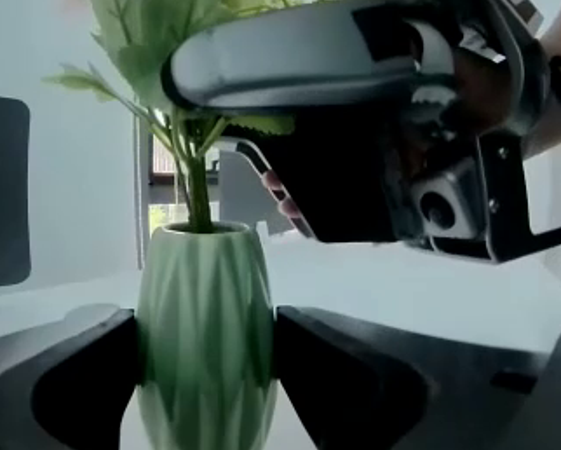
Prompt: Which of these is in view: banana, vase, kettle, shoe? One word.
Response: Vase

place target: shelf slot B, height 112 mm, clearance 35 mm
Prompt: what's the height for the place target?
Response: The place target height is 112 mm.

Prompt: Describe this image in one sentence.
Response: A close-up wrist-camera view shows dark gripper jaws around a ribbed green vase holding leafy stems, with a hand and a grey-and-black device with a small camera on the right.

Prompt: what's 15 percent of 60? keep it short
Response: It's 9

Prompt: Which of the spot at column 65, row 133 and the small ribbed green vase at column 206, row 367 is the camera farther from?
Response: the spot at column 65, row 133

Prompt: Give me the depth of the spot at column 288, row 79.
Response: 7 centimetres

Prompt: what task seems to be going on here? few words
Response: Gripping a vase of greenery

